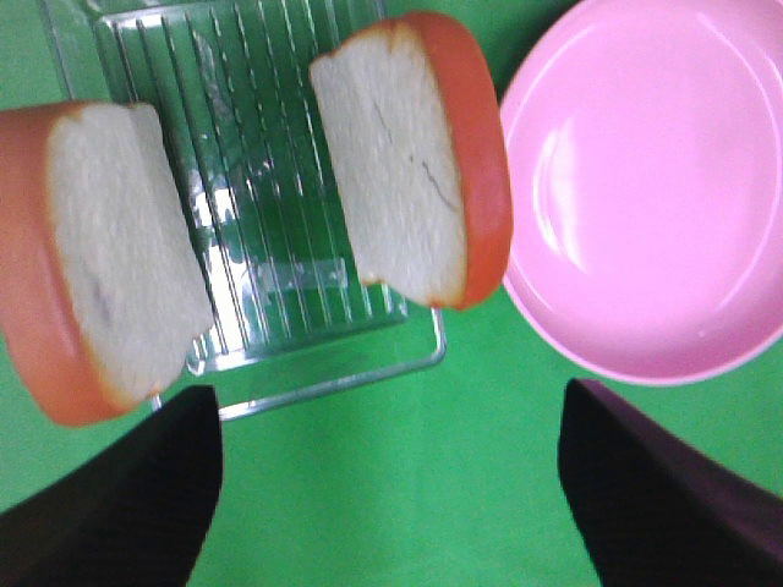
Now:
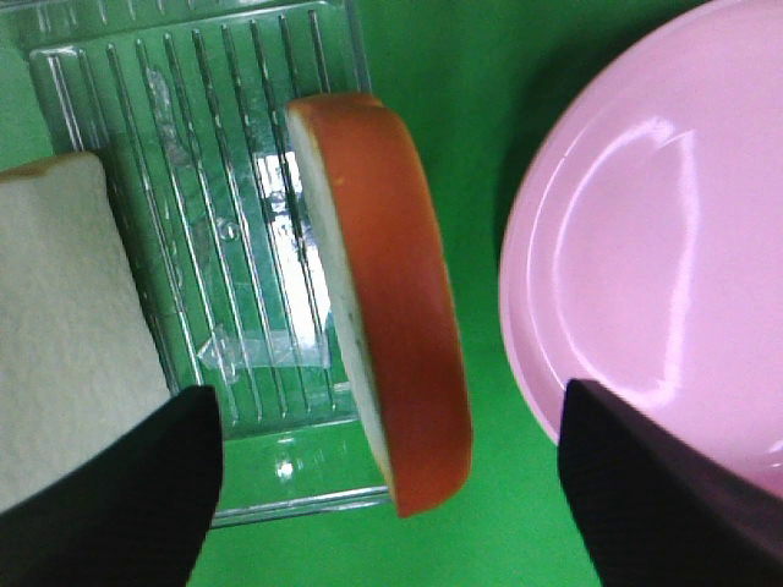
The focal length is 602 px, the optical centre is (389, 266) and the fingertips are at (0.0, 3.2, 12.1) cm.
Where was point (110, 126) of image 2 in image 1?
[163, 84]
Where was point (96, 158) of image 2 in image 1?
[153, 108]
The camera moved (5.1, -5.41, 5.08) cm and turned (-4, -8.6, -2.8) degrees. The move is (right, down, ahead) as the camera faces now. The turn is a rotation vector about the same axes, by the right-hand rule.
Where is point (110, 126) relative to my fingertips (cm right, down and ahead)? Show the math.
Match in image 1: (163, 84)
Lens distortion: small
Corrected for the turn = (163, 84) rotated by (4, 8.6, 2.8) degrees = (267, 37)
Shift in x = 267 - 110 = 157 px
Pixels from centre = 267 - 389 = -122 px
Depth = (focal length · move right - pixels from centre · move ahead) / shift = (602 · 5.1 - (-122) · 5.08) / 157 = (3070.2 - (-619.76)) / 157 = 3689.96 / 157 = 23.5 cm
Right of the camera = (x - centre x) · depth / focal length = (110 - 389) · 23.5 / 602 = -10.9 cm
Down from the camera = (y - centre y) · depth / focal length = (126 - 266) · 23.5 / 602 = -5.5 cm
Offset = (right, down, depth) - fingertips = (-10.9, -5.5, 23.5) - (0.0, 3.2, 12.1) = (-10.9, -8.7, 11.4) cm
Between the fingers? no
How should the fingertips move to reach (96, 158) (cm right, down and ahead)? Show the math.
Match in image 1: (153, 108)
Lens distortion: small
Corrected for the turn = (153, 108) rotated by (4, 8.6, 2.8) degrees = (257, 61)
Shift in x = 257 - 96 = 161 px
Pixels from centre = 257 - 389 = -132 px
Depth = (focal length · move right - pixels from centre · move ahead) / shift = (602 · 5.1 - (-132) · 5.08) / 161 = (3070.2 - (-670.56)) / 161 = 3740.76 / 161 = 23.2 cm
Right of the camera = (x - centre x) · depth / focal length = (96 - 389) · 23.2 / 602 = -11.3 cm
Down from the camera = (y - centre y) · depth / focal length = (158 - 266) · 23.2 / 602 = -4.2 cm
Offset = (right, down, depth) - fingertips = (-11.3, -4.2, 23.2) - (0.0, 3.2, 12.1) = (-11.3, -7.4, 11.1) cm
Between the fingers? no
